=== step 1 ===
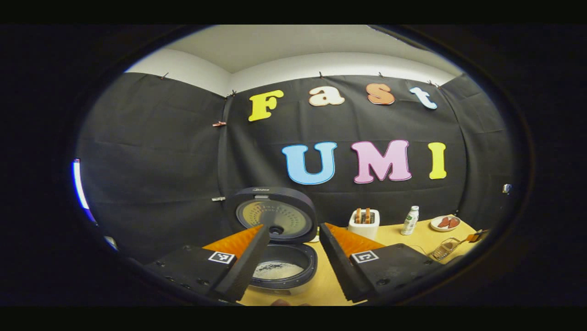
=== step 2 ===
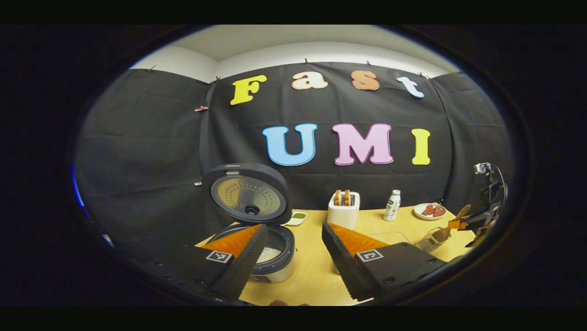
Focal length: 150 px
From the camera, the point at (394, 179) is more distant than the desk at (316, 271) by 40 cm.
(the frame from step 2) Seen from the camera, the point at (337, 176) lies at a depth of 85 cm.
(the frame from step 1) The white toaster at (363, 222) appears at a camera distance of 53 cm.
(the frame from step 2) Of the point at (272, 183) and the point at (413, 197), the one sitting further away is the point at (413, 197).
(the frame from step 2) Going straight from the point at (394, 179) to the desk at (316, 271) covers 72 cm.
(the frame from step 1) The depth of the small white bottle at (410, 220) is 47 cm.
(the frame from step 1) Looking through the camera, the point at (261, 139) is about 101 cm away.
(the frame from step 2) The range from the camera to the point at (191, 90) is 83 cm.
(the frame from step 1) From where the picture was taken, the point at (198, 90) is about 88 cm away.
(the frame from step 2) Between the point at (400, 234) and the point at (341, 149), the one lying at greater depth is the point at (341, 149).
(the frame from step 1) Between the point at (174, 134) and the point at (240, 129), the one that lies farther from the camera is the point at (240, 129).
